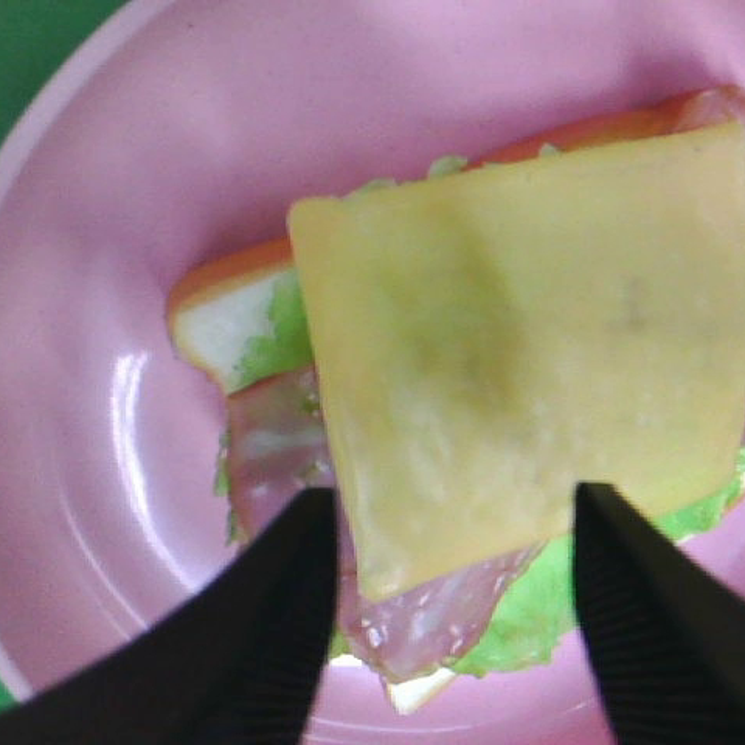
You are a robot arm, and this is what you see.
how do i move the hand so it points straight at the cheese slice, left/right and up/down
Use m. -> Shift it 0.016 meters to the right and 0.025 meters up.
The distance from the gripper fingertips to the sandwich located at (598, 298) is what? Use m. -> Something like 0.052 meters.
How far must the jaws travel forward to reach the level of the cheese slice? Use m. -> Estimated 0.031 meters.
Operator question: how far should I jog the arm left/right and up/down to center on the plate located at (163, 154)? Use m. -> 0.050 meters to the left and 0.055 meters up in the gripper's frame.
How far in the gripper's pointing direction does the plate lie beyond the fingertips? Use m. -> 0.037 meters or so.
